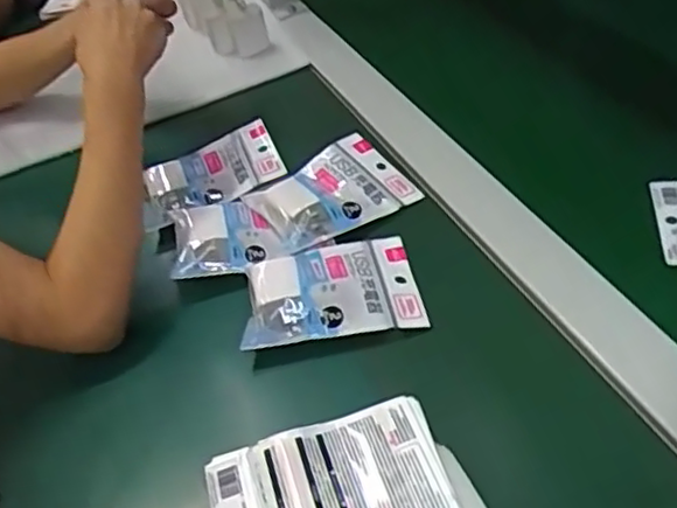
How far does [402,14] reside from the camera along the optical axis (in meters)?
1.218

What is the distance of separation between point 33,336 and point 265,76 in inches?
17.27

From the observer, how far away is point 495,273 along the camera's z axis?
1.916 ft

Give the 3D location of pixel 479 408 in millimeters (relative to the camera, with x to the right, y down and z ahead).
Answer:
(120, 131, 665)

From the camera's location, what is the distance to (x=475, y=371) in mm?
641

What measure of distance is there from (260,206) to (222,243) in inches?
2.61

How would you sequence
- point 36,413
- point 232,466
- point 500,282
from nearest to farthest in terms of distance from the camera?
point 232,466 → point 500,282 → point 36,413

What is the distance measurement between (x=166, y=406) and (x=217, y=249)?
0.147 m

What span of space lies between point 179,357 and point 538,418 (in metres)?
0.308

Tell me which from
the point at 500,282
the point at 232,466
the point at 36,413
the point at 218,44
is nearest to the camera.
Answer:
the point at 232,466

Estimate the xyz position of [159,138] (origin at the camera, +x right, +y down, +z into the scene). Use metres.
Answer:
(-0.187, -0.120, 0.802)

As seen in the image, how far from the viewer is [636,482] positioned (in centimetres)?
67.2

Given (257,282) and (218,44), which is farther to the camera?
(218,44)

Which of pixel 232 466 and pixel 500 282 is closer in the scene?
pixel 232 466

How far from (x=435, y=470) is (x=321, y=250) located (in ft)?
0.701

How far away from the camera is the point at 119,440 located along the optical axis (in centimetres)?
66.3

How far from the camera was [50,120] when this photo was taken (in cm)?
79.9

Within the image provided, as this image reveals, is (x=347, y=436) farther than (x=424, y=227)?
No

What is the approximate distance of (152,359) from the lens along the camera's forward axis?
0.641 metres

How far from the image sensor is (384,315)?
0.566 meters

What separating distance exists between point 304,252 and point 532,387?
0.220m

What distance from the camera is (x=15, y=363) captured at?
0.627m

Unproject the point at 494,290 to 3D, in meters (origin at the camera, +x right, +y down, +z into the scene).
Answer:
(0.117, 0.027, 0.587)
